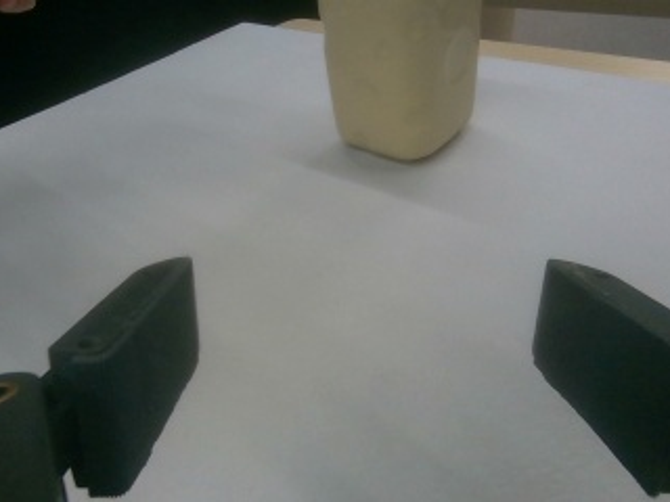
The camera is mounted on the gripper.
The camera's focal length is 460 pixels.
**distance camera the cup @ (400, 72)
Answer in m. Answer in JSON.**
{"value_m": 0.273}

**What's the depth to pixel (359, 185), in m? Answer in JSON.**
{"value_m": 0.309}

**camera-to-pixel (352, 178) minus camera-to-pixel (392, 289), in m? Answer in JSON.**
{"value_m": 0.080}

